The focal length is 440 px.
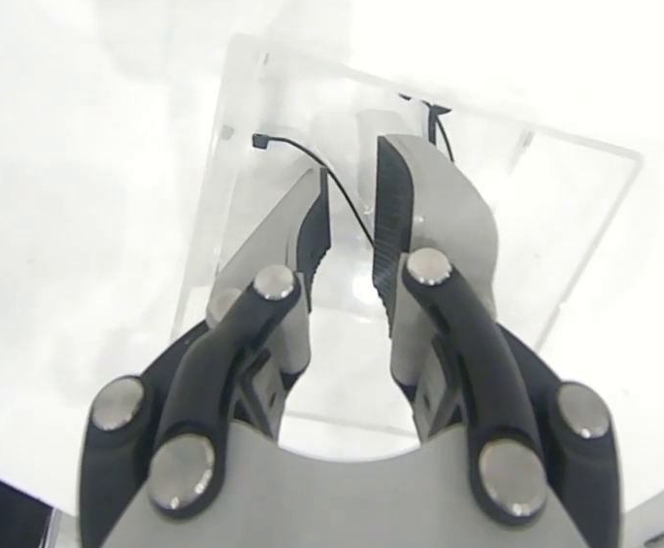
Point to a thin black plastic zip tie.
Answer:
(328, 172)

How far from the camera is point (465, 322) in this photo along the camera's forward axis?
7.8cm

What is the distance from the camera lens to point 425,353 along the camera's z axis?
8.7 cm

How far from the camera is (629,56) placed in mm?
114

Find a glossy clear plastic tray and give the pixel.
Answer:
(566, 192)

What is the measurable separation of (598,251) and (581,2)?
0.086 m

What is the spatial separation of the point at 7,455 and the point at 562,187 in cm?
23.0

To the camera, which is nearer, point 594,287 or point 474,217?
point 474,217

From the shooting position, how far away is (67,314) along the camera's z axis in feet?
0.527

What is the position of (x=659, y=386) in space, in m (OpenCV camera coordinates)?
(0.135, 0.043, 0.189)

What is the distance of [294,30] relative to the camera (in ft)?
0.358

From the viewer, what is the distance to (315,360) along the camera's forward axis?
0.176 meters

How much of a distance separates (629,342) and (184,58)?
19.1 cm

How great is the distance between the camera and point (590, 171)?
0.135 metres

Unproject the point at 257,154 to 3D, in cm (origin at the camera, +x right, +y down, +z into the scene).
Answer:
(-2.3, -3.7, 13.0)

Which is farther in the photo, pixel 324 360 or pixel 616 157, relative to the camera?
pixel 324 360

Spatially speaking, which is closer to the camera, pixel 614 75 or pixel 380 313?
pixel 614 75

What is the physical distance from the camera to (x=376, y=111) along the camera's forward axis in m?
0.123
